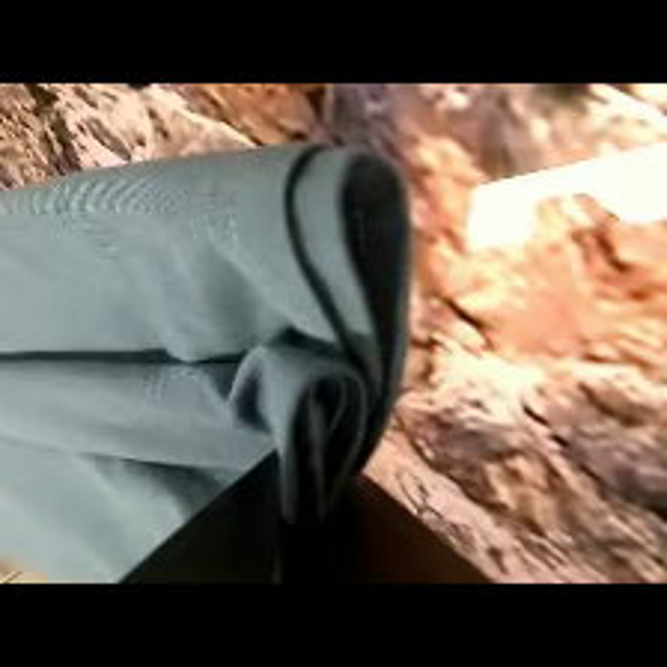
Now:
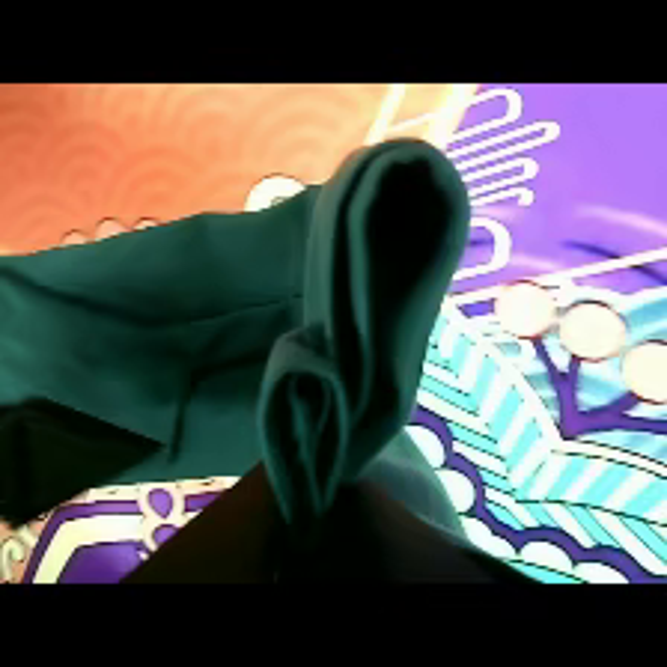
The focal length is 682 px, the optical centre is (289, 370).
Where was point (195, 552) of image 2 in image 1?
on the gripper
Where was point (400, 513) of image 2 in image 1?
on the gripper
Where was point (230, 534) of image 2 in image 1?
on the gripper
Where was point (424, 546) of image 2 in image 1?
on the gripper
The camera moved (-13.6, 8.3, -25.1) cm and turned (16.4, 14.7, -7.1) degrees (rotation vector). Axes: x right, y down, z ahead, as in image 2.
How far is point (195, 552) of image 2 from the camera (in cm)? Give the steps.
Same point in image 1: it moves with the camera, so can't triangulate
Depth by eye ≈ 13.8 cm
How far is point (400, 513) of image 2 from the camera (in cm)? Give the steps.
Same point in image 1: it moves with the camera, so can't triangulate
Depth by eye ≈ 14.7 cm
